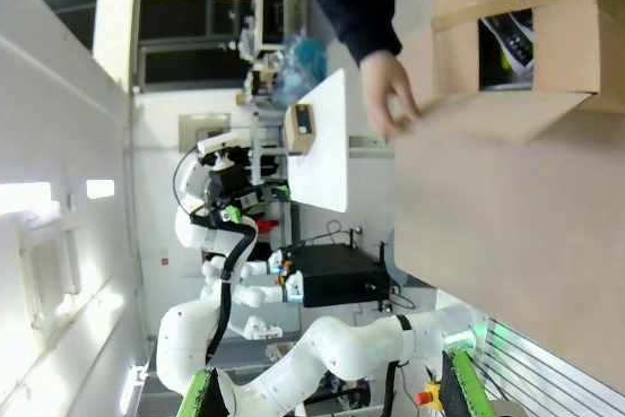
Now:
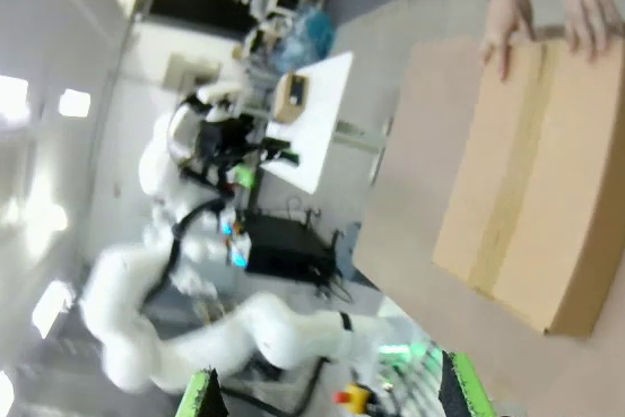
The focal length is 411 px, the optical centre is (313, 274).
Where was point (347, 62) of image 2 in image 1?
[341, 79]
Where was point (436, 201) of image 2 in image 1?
[456, 185]
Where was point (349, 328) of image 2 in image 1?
[409, 327]
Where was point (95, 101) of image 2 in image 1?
[118, 178]
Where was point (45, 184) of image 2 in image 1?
[92, 267]
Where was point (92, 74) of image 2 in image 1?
[108, 154]
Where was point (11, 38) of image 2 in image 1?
[21, 140]
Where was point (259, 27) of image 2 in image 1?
[253, 68]
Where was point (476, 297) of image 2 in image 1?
[515, 264]
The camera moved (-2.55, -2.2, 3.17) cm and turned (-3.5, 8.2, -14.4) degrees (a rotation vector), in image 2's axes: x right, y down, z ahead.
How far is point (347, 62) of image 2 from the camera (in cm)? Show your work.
Same point in image 1: (341, 79)
Lens distortion: too large to triangulate
Estimated depth ≈ 140.9 cm
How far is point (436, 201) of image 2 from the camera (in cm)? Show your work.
Same point in image 1: (456, 185)
Lens distortion: too large to triangulate
Estimated depth ≈ 77.8 cm
